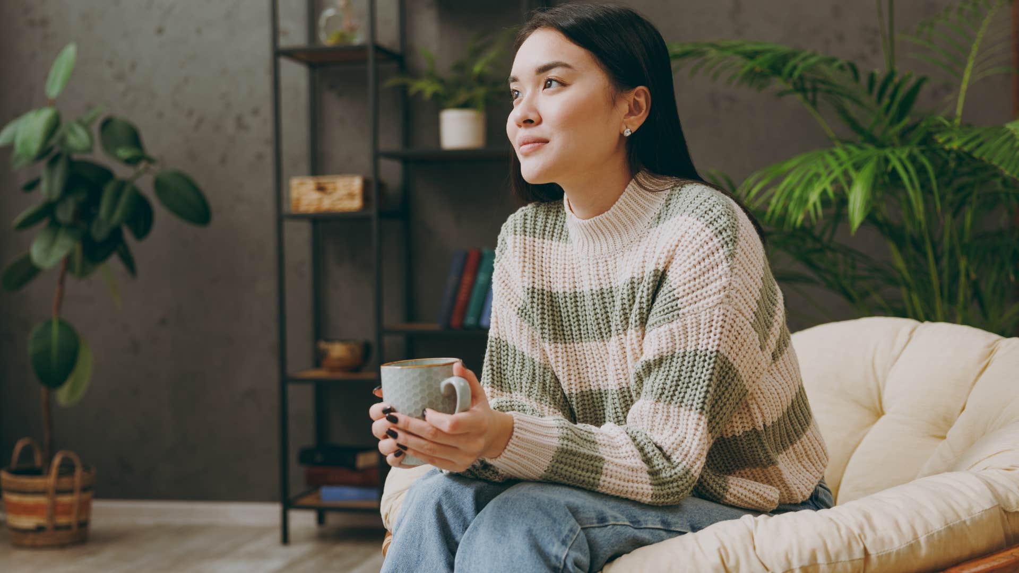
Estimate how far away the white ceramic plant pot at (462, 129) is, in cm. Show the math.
Endpoints: (439, 129), (486, 129)
Real size ≈ 14.4 cm
Size in pixels = 486 − 439 = 47 px
Focal length ≈ 920 px
Depth = focal length × real size / size in pixels = 920 × 14.4 / 47 = 281.9 cm
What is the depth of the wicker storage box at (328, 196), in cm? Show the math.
Endpoints: (288, 194), (368, 192)
Real size ≈ 25.1 cm
Size in pixels = √((368 − 288)² + (194 − 192)²) = 80 px
Depth = focal length × real size / size in pixels = 920 × 25.1 / 80 = 288.6 cm
